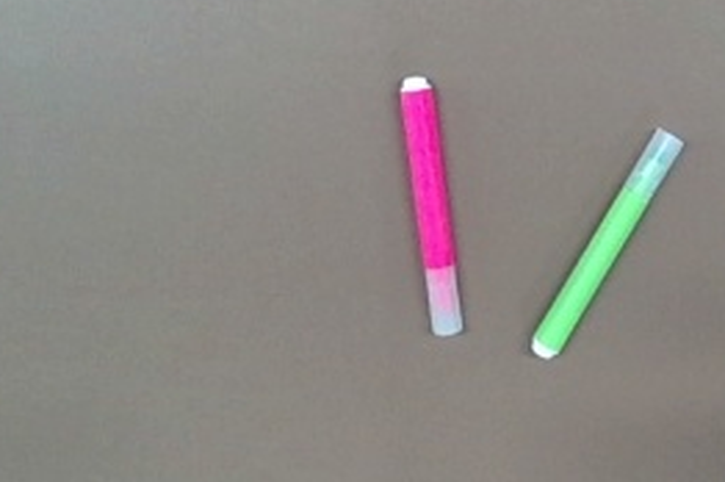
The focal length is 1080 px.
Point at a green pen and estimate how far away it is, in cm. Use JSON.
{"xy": [646, 178], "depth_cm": 54.3}
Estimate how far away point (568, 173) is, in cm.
55.2
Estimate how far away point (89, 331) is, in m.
0.56
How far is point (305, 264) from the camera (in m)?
0.56
